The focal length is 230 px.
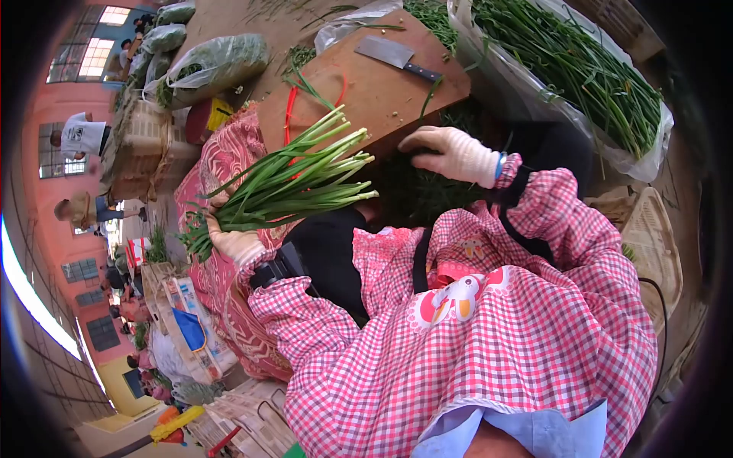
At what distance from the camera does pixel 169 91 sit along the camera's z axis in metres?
0.805

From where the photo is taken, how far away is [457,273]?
36.0 cm

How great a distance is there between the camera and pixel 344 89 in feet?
1.814

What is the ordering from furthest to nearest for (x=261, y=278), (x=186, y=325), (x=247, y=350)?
1. (x=186, y=325)
2. (x=247, y=350)
3. (x=261, y=278)

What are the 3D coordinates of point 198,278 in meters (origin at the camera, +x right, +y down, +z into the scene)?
(-0.919, 0.265, 1.087)

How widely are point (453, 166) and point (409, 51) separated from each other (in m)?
0.402

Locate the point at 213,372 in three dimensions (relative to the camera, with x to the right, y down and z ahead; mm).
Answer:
(-838, 810, 964)

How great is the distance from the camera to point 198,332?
3.329 ft

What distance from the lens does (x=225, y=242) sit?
1.208ft

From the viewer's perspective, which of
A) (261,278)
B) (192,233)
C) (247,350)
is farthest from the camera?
(247,350)

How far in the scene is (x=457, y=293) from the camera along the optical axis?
0.950 ft

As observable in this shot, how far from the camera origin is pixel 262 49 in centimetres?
91.4

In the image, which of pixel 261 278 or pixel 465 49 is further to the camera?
pixel 465 49

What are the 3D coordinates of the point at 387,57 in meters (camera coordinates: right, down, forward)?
(0.072, -0.453, 0.482)

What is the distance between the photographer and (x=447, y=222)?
508 millimetres

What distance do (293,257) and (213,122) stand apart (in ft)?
4.014

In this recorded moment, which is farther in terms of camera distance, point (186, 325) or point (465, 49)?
point (186, 325)

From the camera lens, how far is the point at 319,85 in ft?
1.904

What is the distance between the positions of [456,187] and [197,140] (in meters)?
1.394

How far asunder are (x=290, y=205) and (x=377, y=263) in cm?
20.8

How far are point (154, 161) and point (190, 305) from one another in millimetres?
945

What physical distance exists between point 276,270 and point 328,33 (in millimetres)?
882
